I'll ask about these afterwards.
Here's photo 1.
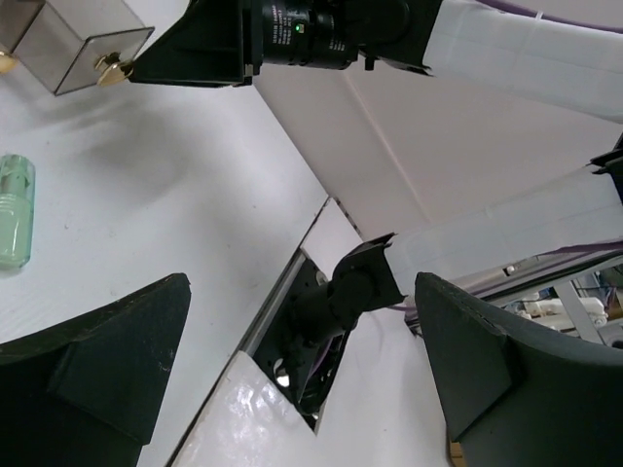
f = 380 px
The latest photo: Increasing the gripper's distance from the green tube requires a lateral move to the right.
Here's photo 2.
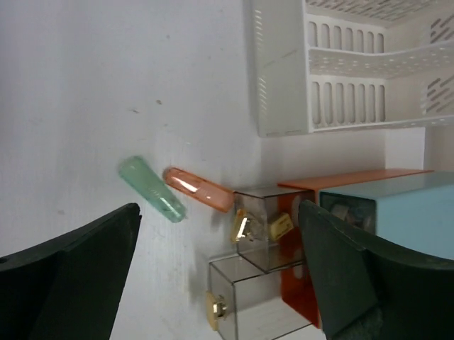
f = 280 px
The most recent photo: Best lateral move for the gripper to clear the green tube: right.
